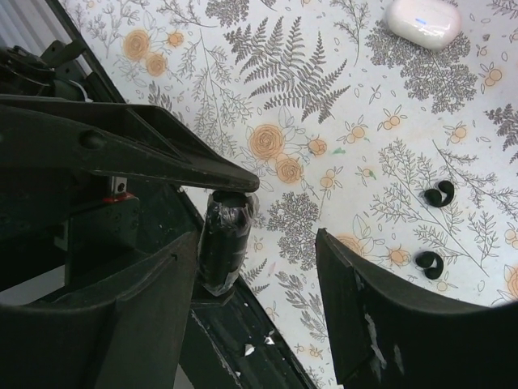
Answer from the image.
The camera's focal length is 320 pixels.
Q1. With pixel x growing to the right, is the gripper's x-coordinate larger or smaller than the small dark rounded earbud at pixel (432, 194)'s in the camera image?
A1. smaller

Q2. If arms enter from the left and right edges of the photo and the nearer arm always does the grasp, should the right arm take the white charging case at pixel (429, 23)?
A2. yes

